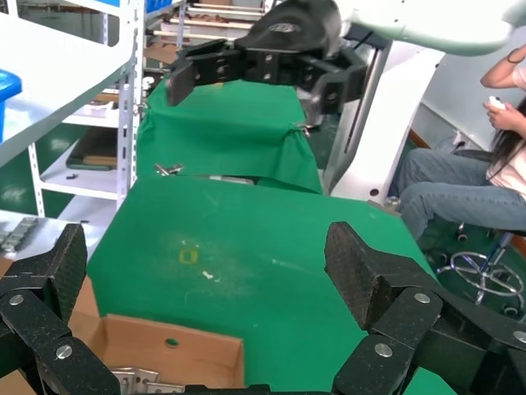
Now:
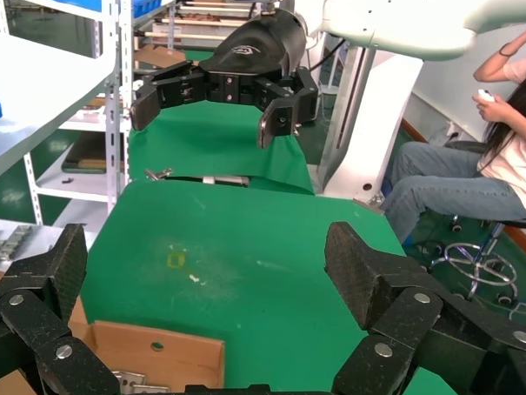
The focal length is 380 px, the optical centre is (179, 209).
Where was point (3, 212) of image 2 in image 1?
[6, 205]
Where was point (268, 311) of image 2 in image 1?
[284, 311]
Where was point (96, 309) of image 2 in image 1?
[108, 303]
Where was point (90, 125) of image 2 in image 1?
[98, 120]
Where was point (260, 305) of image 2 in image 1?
[276, 304]
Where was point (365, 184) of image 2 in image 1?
[372, 190]
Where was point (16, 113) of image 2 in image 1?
[35, 93]
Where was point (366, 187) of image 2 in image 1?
[373, 192]
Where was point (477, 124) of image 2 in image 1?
[484, 134]
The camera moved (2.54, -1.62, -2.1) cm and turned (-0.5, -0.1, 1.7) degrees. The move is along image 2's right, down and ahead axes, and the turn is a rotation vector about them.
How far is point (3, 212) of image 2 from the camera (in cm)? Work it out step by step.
In image 1: (6, 205)
Lens distortion: small
With the camera's turn undone = (6, 205) rotated by (0.5, 0.1, -1.7) degrees = (7, 207)
Disparity in y = 207 - 212 = -5 px, too small to triangulate
Depth by eye ≈ 208.9 cm
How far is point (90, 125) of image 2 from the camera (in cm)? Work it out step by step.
In image 1: (98, 120)
Lens distortion: small
With the camera's turn undone = (98, 120) rotated by (0.5, 0.1, -1.7) degrees = (96, 119)
Disparity in x = 96 - 90 = 6 px, too small to triangulate
Depth by eye ≈ 144.6 cm
